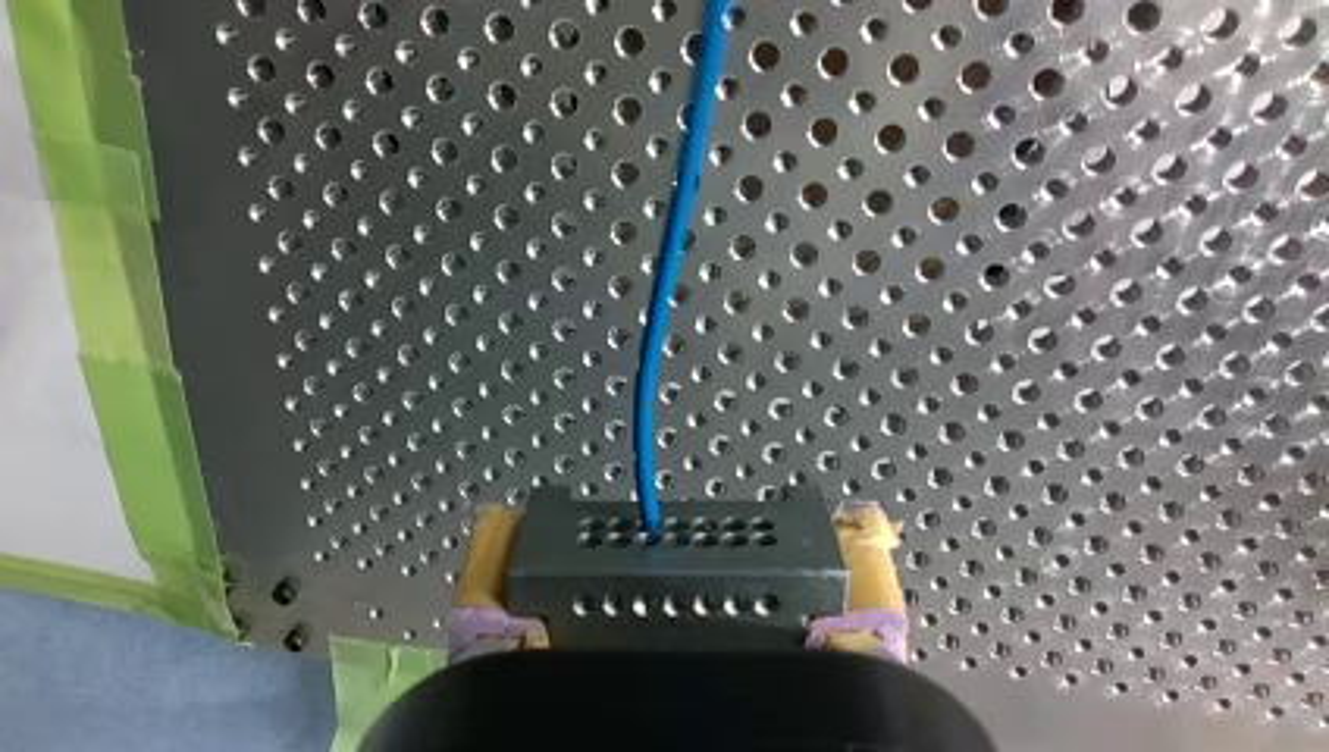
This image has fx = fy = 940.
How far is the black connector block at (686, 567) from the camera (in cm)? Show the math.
Actual size ≈ 4.0 cm
Opposite edges: (505, 572), (843, 564)
Size in the image = √((843 − 505)² + (572 − 564)²) = 338 px
Depth = focal length × actual size ÷ size in the image = 940 × 4.0 ÷ 338 = 11.1 cm
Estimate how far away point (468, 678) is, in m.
0.082
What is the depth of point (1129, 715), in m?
0.390
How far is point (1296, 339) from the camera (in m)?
0.296
